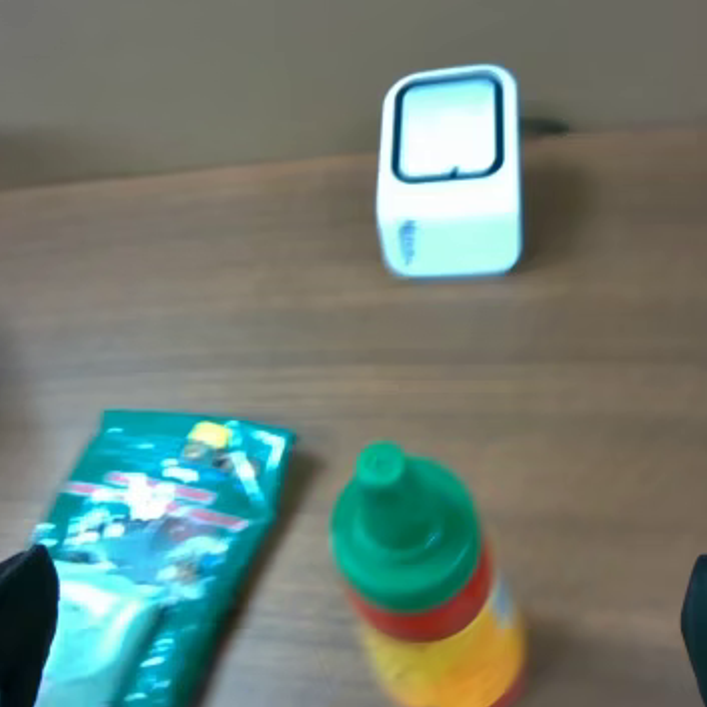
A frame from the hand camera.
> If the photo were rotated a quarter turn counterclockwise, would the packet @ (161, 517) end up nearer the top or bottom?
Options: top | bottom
bottom
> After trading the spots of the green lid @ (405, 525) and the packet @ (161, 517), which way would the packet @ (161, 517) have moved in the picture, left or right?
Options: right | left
right
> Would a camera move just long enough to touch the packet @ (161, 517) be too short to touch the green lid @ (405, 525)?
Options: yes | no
no
